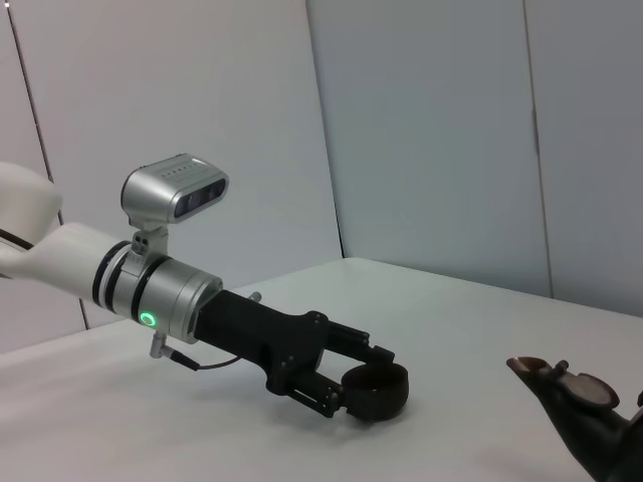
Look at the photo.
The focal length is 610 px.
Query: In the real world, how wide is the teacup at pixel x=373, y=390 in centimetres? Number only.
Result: 4.9
